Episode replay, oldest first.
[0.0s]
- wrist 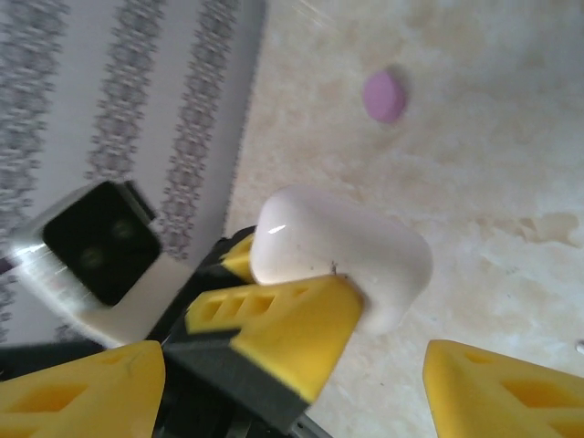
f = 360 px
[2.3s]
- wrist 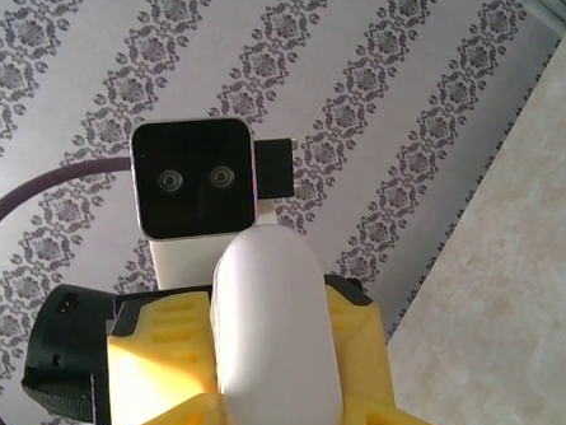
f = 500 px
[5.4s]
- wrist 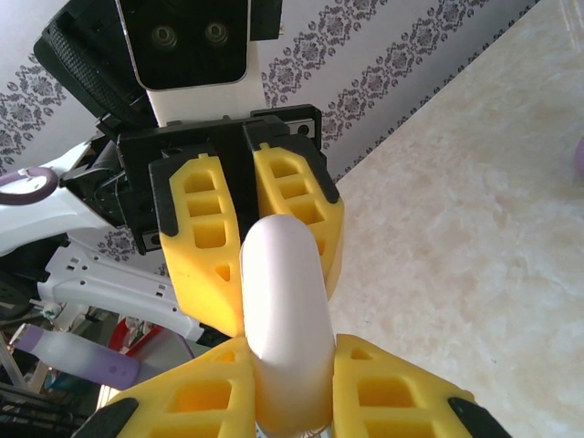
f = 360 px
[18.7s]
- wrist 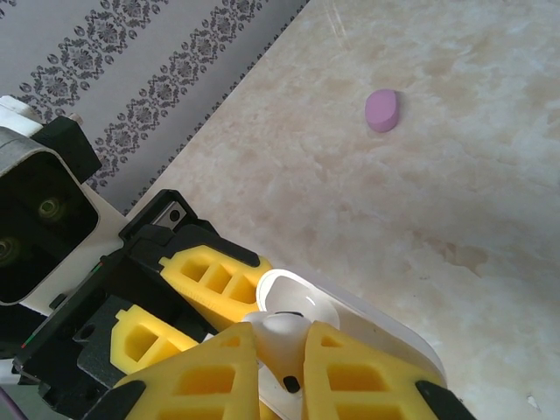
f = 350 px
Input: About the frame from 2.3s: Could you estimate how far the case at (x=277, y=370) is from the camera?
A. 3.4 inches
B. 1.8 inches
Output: A
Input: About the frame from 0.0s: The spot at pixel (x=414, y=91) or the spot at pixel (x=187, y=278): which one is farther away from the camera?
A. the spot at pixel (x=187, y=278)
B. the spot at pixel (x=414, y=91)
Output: B
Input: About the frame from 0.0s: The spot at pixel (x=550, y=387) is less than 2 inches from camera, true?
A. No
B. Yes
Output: A
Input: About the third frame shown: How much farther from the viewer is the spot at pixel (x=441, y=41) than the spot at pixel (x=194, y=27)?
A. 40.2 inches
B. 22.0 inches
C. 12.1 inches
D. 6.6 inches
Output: B
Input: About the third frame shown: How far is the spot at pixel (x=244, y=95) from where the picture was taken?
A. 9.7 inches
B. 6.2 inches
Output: B
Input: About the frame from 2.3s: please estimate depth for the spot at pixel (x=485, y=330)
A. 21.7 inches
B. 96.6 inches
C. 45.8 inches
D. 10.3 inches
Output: A
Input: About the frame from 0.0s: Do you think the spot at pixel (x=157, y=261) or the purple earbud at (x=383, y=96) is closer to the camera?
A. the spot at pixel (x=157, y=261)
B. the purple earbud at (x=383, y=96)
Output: A
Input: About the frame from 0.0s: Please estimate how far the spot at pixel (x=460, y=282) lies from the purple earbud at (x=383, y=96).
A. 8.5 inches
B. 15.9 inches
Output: A
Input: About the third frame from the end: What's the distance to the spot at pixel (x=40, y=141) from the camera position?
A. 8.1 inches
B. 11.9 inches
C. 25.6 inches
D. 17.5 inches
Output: C
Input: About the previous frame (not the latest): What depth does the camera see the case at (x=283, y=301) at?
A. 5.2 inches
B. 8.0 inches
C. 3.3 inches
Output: C
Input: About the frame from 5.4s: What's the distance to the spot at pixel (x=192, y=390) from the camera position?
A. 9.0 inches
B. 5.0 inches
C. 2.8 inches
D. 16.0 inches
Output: C
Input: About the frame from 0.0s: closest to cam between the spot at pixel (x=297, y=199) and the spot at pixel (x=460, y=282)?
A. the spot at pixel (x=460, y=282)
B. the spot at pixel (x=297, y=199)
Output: B
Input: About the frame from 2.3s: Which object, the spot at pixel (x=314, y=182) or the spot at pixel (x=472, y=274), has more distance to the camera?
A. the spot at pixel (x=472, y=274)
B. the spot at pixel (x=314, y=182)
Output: B
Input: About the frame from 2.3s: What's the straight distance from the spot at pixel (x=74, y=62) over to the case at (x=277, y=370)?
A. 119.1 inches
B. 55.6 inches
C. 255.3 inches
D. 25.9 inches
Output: D
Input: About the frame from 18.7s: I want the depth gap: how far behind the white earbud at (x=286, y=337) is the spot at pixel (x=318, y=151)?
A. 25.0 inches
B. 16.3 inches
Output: B
